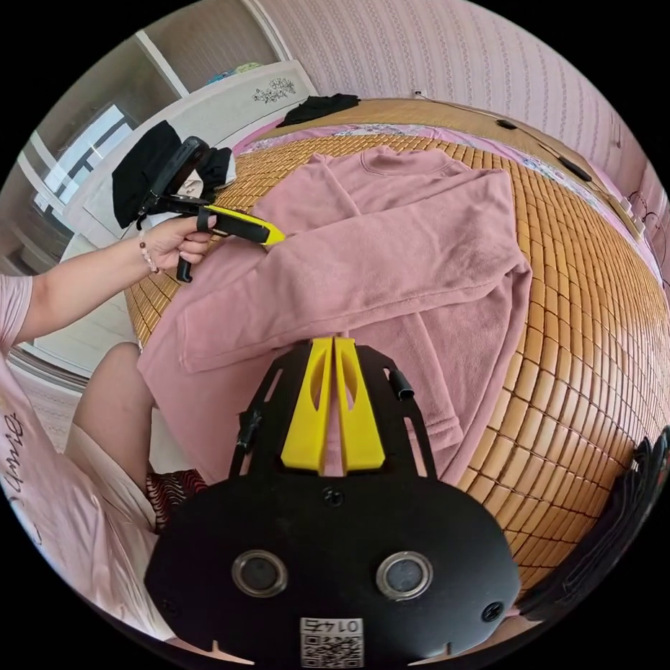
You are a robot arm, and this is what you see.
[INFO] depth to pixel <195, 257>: 0.241 metres
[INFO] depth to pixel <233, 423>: 0.189 metres
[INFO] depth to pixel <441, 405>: 0.143 metres
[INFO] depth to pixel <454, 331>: 0.165 metres
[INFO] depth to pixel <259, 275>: 0.242 metres
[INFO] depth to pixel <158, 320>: 0.320 metres
